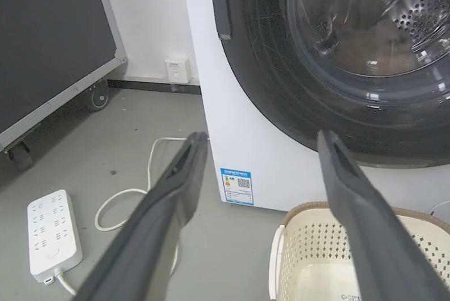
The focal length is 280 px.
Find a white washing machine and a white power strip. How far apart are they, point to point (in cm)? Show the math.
White washing machine: at (425, 38), depth ≈ 39.7 cm
White power strip: at (56, 253), depth ≈ 58.1 cm
Gap in the image plane ≈ 79.1 cm
Depth gap = 58.1 − 39.7 = 18.4 cm
Total distance = √(gap in the image plane² + depth gap²) = √(79.1² + 18.4²) = 81.2 cm
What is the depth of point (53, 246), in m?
0.595
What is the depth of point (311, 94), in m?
0.439
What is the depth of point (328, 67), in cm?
45.1
